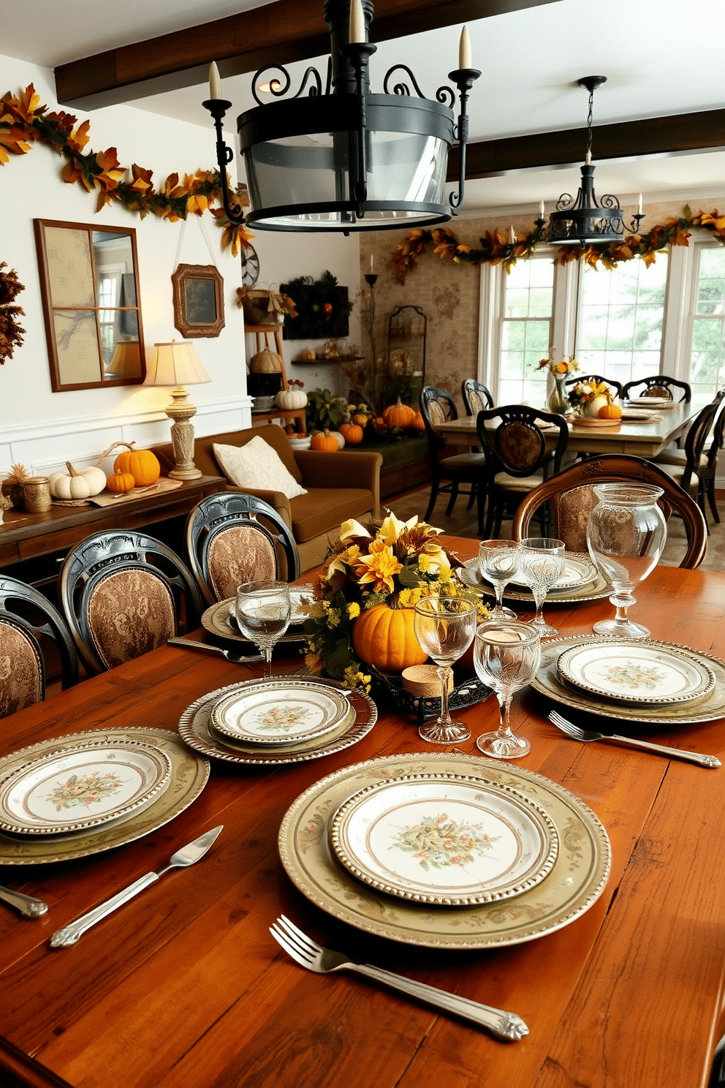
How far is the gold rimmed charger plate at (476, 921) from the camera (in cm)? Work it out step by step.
Edge pixels: (278, 853), (612, 853)
Real size across the line of sight ≈ 35.8 cm
Apparent size = 612 - 278 = 334 px
Focal length ≈ 820 px
Depth = focal length × real size / apparent size = 820 × 35.8 / 334 = 87.9 cm
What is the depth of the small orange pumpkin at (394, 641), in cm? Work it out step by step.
Edge pixels: (355, 652), (426, 653)
Real size across the line of sight ≈ 11.8 cm
Apparent size = √((426 - 355)² + (653 - 652)²) = 71 px
Depth = focal length × real size / apparent size = 820 × 11.8 / 71 = 136.3 cm
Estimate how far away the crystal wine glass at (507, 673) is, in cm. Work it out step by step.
Edge pixels: (507, 620), (507, 759)
Real size across the line of sight ≈ 19.6 cm
Apparent size = 759 - 620 = 139 px
Depth = focal length × real size / apparent size = 820 × 19.6 / 139 = 115.6 cm
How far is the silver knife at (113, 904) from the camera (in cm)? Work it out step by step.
Edge pixels: (50, 944), (222, 829)
Real size across the line of sight ≈ 23.1 cm
Apparent size = √((222 - 50)² + (944 - 829)²) = 207 px
Depth = focal length × real size / apparent size = 820 × 23.1 / 207 = 91.5 cm
